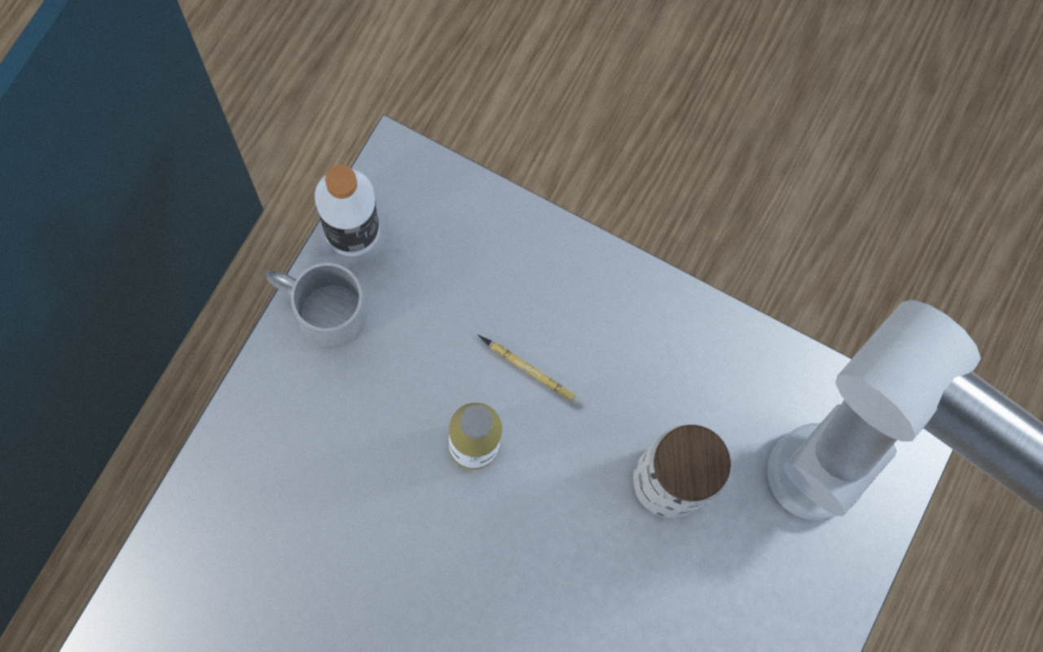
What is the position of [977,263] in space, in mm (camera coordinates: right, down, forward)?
(765, -105, 2289)

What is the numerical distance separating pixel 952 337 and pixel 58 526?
1.49 metres

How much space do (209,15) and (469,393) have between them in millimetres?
1177

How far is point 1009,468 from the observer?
3.386 feet

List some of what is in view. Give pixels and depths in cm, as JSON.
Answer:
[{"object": "mug", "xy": [325, 303], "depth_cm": 143.9}, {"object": "pen", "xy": [534, 372], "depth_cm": 142.8}]

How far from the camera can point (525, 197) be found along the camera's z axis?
4.866 ft

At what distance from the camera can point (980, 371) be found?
7.367 ft

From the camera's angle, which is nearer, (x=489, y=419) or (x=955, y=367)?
(x=955, y=367)

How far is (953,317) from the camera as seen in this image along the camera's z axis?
7.431ft

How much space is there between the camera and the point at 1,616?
6.630 feet

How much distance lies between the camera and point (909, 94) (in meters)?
2.36

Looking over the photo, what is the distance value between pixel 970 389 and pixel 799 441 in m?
0.38

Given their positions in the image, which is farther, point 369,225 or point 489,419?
point 369,225

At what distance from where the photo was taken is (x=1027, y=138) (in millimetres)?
2348

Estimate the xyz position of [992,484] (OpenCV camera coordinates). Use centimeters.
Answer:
(75.9, 25.6, 220.2)

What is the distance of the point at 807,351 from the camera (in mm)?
1459

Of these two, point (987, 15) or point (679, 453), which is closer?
point (679, 453)

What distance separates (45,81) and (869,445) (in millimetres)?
854
